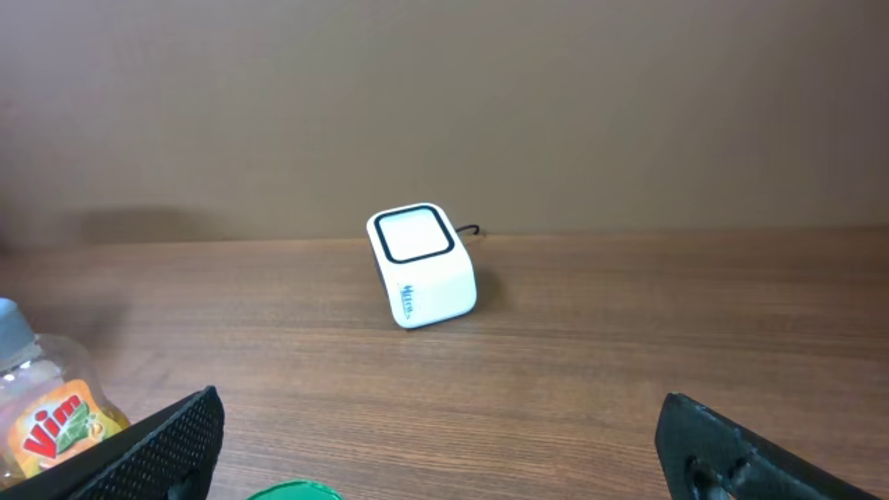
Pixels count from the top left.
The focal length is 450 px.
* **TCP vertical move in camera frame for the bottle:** down
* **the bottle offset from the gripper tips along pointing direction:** 5 inches
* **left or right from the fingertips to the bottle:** left
